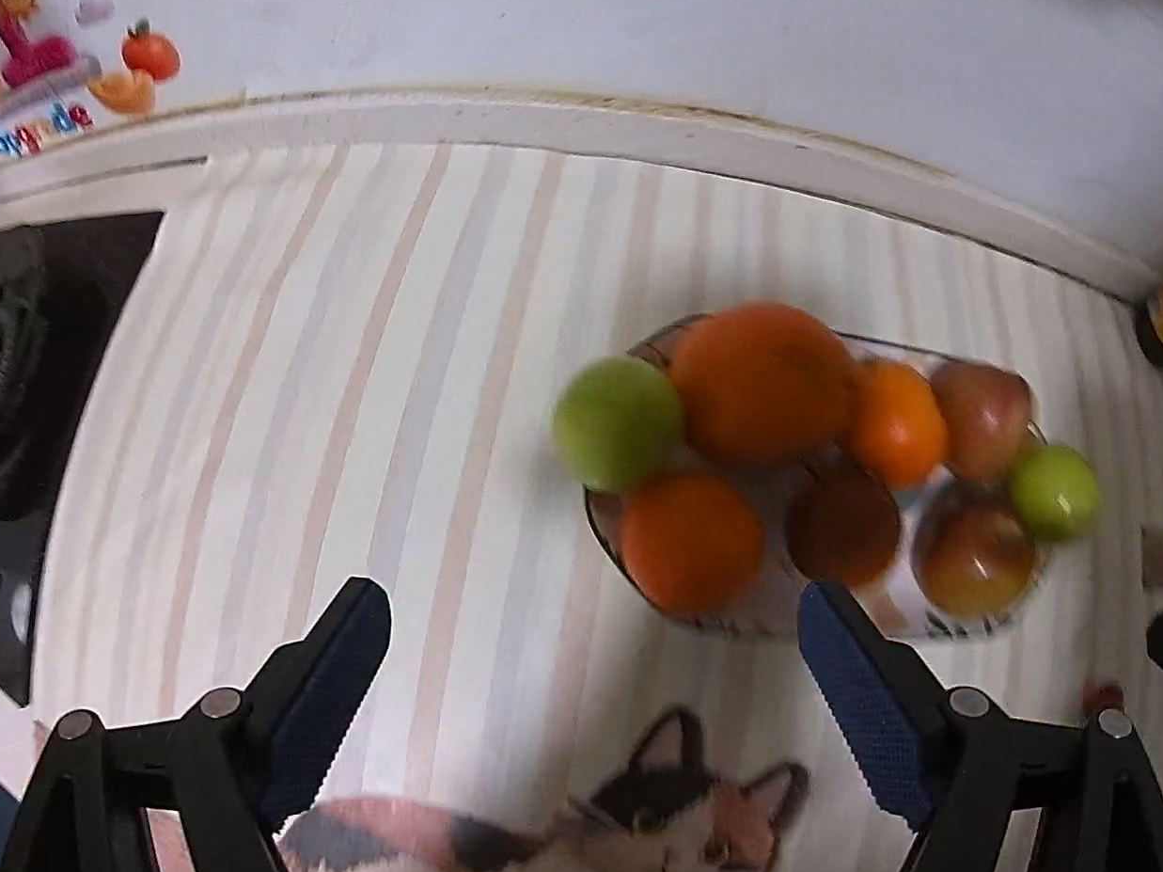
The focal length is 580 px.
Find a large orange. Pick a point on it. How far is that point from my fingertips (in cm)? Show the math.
Where the fingertips would meet: pixel (590, 572), depth ≈ 13.1 cm
Large orange: pixel (762, 382), depth ≈ 21.8 cm
Forward = object depth − fingertip depth = 21.8 − 13.1 = 8.7 cm
Right of the fingertips ≈ 6.7 cm
Down from the fingertips ≈ -5.1 cm
Distance = √(forward² + right² + down²) = √(8.7² + 6.7² + (-5.1)²) = 12.1 cm
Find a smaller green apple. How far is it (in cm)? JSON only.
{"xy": [1055, 490], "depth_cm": 21.7}
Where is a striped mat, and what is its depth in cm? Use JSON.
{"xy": [287, 387], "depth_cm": 29.7}
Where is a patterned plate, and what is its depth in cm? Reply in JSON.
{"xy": [606, 537], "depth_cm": 24.5}
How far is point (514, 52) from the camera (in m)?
0.29
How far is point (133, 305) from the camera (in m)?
0.32
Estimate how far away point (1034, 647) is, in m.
0.25
